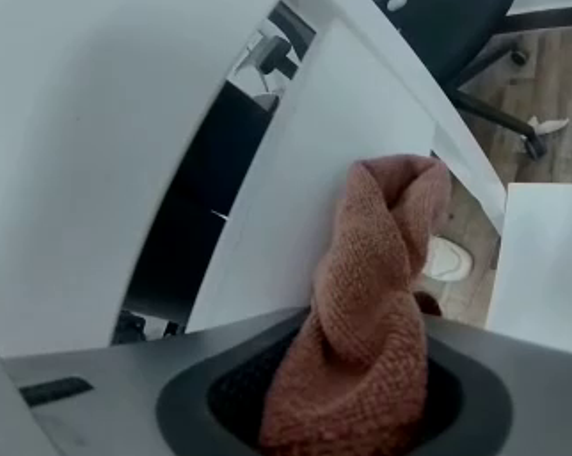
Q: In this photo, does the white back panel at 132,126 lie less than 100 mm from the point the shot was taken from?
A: Yes
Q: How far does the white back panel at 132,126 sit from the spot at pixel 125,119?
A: ~3 mm
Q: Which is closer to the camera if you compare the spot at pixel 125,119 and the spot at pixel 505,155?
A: The spot at pixel 125,119
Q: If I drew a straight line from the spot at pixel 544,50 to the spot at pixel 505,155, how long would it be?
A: ~454 mm
